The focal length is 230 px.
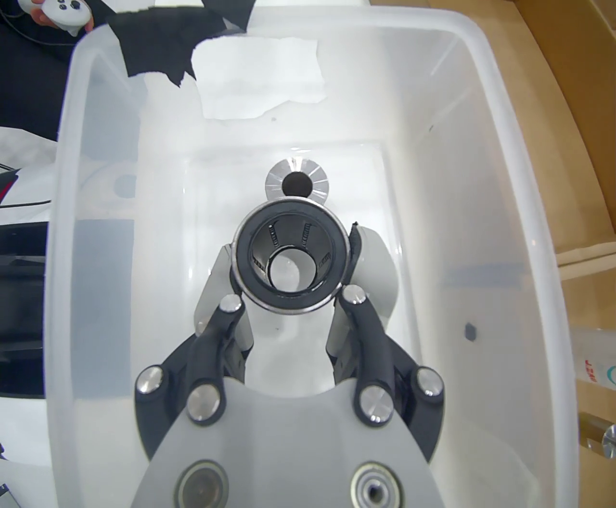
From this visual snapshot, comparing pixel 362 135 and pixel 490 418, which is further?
pixel 362 135

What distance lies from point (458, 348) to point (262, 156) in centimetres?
19.4

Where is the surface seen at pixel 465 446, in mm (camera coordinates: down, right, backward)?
(123, 102, -127)

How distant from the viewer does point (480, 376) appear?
0.379 feet

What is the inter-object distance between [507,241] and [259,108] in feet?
0.517

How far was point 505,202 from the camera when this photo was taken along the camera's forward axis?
0.313 feet

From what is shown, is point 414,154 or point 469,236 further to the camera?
point 414,154

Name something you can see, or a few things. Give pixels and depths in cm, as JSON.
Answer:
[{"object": "silver disc", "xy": [296, 184], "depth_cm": 13.6}, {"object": "bearing sleeve", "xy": [337, 249], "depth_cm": 10.4}, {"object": "bin", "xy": [506, 193], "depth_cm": 9.4}, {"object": "torn white paper label", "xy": [260, 77], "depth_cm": 12.8}]

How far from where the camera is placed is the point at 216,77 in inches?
4.92

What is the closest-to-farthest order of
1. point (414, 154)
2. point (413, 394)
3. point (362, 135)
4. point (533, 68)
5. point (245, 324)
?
point (413, 394) → point (245, 324) → point (414, 154) → point (362, 135) → point (533, 68)

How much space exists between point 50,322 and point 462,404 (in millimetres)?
207

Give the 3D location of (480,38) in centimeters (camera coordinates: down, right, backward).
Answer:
(-10.0, 8.9, -10.1)

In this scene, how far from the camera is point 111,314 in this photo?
0.347ft

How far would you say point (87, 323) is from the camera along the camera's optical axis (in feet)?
0.287

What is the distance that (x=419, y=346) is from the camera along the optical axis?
16.9 centimetres

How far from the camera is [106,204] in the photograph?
10.8 centimetres

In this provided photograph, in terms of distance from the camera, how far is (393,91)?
0.484 feet

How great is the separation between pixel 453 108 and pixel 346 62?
0.064 m
